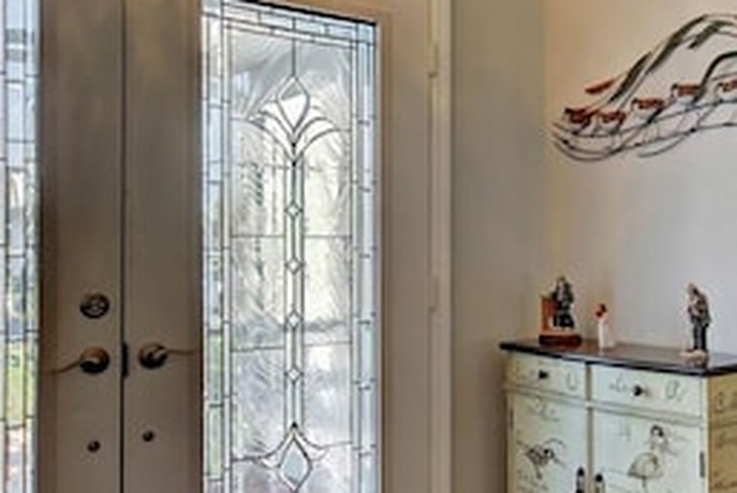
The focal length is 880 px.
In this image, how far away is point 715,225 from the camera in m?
2.66

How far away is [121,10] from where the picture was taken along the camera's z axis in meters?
2.60

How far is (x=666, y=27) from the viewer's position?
9.29 feet

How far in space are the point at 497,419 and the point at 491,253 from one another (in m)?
0.61

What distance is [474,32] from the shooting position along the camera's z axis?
3.18 metres

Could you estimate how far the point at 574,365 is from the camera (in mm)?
2742

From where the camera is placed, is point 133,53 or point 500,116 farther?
point 500,116

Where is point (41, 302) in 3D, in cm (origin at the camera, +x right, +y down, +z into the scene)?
(-82, 14, 251)

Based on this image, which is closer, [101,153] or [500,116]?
[101,153]

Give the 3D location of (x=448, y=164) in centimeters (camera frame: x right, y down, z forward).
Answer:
(30, -29, 311)

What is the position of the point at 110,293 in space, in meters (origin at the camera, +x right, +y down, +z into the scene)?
(-0.68, 0.12, 2.60)

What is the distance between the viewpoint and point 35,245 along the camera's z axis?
251cm

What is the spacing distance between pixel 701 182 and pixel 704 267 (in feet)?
0.92

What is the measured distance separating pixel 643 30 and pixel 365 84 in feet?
3.23

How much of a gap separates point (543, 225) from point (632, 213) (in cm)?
45

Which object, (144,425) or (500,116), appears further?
(500,116)

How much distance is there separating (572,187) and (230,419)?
4.75ft

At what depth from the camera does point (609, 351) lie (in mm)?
2781

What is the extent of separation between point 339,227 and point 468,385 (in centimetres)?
76

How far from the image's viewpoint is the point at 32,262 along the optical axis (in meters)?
2.51

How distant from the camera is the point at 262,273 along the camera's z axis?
282 cm
